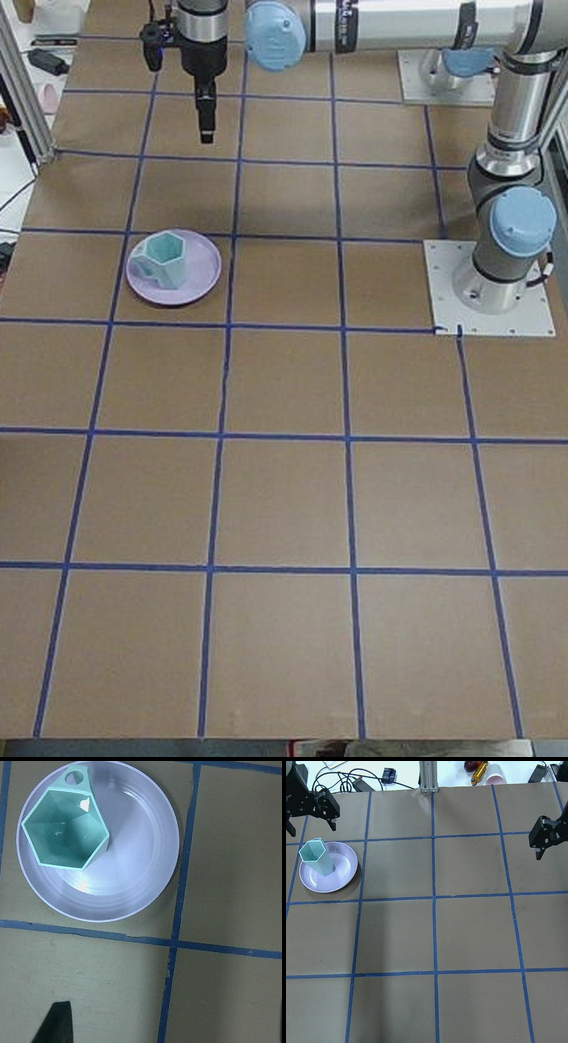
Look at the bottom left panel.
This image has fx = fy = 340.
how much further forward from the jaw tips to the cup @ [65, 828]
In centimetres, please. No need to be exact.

approx. 29 centimetres

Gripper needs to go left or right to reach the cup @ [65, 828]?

left

